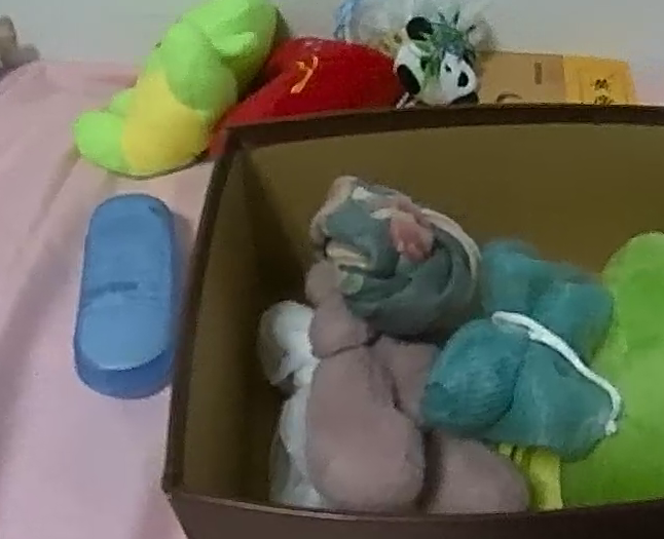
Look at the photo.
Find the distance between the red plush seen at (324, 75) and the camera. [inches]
20.2in.
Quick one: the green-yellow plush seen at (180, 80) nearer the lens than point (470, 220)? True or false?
False.
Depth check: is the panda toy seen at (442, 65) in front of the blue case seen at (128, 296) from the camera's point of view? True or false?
False.
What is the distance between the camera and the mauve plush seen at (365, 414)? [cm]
26.8cm.
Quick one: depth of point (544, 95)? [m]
0.552m.
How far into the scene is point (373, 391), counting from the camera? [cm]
27.7cm.
